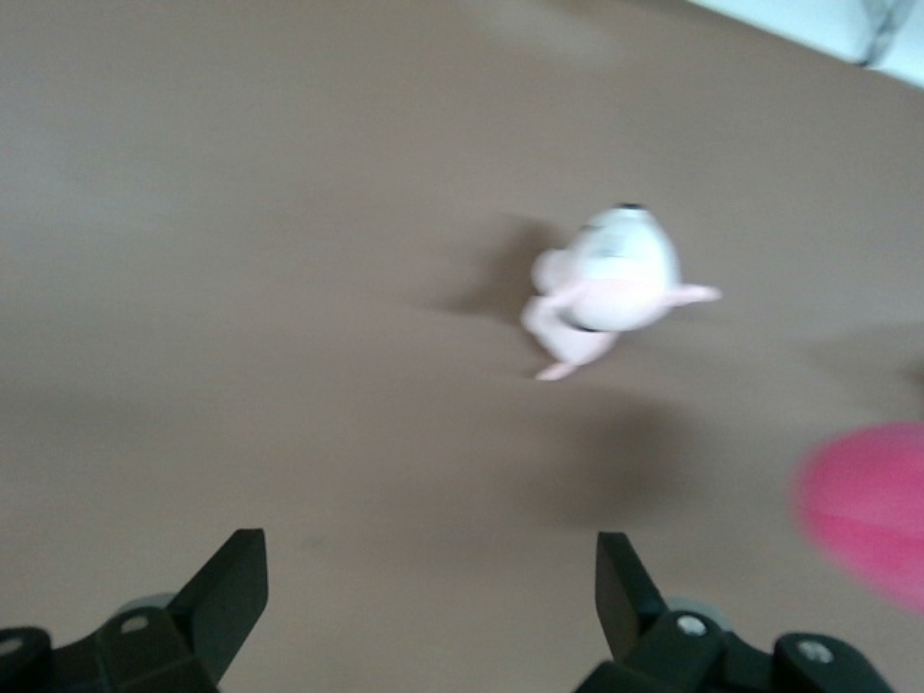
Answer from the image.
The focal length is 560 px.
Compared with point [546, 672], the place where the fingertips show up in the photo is higher.
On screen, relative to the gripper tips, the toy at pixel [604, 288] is higher.
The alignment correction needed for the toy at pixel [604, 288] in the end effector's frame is 127 millimeters to the right and 89 millimeters up.
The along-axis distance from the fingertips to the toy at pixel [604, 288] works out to 320 millimeters.
